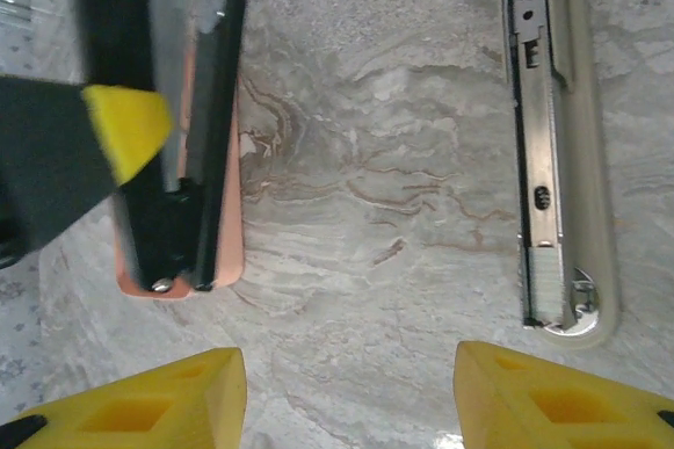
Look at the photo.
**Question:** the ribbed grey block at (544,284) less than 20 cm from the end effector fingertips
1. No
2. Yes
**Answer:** 2. Yes

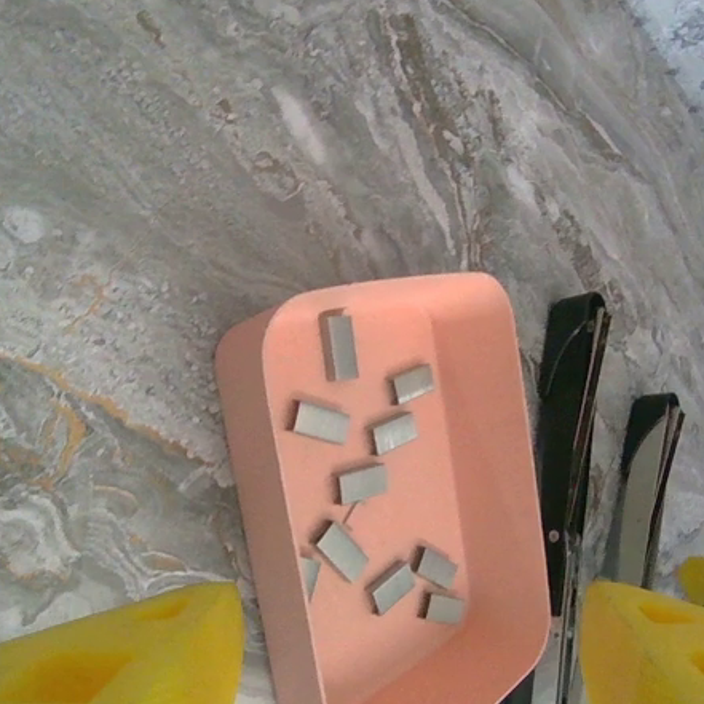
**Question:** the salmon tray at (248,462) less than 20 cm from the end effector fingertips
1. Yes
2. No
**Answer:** 1. Yes

